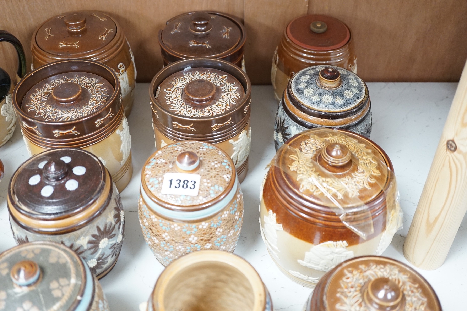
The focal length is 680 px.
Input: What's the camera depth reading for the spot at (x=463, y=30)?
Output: 982 mm.
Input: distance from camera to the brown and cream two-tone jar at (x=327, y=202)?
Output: 671 mm.
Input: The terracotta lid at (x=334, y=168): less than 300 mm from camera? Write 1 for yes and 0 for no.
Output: 0
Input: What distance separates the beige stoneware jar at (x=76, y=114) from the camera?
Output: 781 mm.
